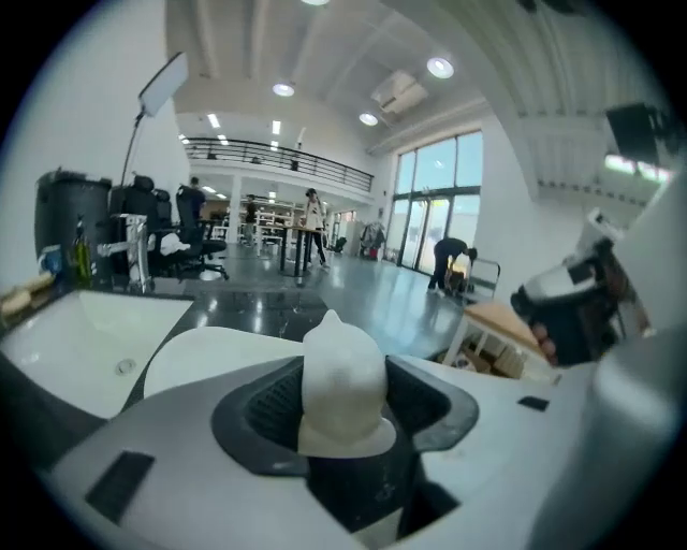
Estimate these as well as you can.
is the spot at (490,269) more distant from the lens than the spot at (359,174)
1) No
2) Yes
1) No
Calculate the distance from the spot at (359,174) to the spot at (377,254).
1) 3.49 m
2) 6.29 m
1) 3.49 m
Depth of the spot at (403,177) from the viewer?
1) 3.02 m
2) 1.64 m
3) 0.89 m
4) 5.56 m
4) 5.56 m
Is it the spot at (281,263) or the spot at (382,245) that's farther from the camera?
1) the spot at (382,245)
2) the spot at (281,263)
1) the spot at (382,245)
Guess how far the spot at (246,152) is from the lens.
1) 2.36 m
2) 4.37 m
2) 4.37 m
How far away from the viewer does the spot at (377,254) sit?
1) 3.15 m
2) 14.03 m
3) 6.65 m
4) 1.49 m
3) 6.65 m
